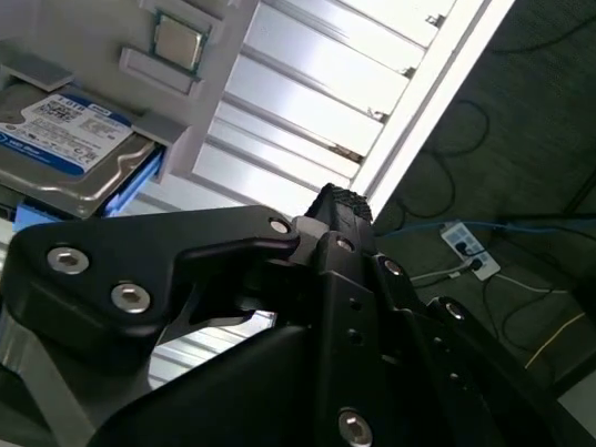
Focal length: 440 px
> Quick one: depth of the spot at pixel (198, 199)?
The spot at pixel (198, 199) appears at a camera distance of 40.7 cm.
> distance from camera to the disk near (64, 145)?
Relative to the camera, the disk near (64, 145) sits at a depth of 27.9 cm.
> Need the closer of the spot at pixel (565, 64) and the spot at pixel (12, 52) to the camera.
In this photo, of the spot at pixel (565, 64) and the spot at pixel (12, 52), the one closer to the camera is the spot at pixel (12, 52).
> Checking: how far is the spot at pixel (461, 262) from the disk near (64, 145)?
Between the spot at pixel (461, 262) and the disk near (64, 145), the distance is 130.6 cm.
